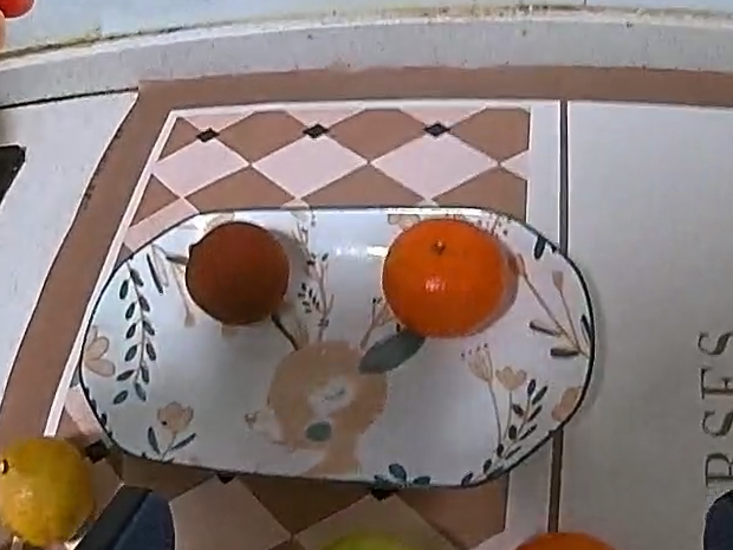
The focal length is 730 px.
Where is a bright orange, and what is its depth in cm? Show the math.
Position in the image: (448, 276)
Endpoints: (381, 277), (518, 277)
Span in pixels = 518 − 381 = 137 px
Physical span ≈ 6.8 cm
Depth = focal length × physical span / span in pixels = 730 × 6.8 / 137 = 36.2 cm
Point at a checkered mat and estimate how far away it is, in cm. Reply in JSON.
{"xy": [324, 155], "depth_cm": 47.9}
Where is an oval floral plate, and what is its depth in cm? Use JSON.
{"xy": [159, 427], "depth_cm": 37.0}
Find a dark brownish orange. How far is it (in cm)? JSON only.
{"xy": [238, 273], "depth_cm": 37.0}
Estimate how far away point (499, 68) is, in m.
0.506
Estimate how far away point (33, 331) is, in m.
0.430
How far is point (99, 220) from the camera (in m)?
0.474
